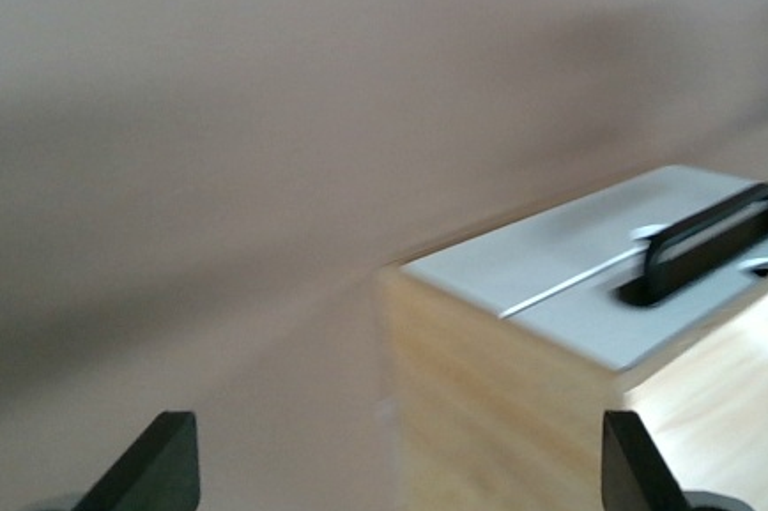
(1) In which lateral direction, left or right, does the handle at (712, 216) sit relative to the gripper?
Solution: Confirmed: right.
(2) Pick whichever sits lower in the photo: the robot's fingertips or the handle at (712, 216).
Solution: The robot's fingertips are lower in the photo.
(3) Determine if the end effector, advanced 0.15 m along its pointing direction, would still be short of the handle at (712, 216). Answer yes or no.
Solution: Yes.
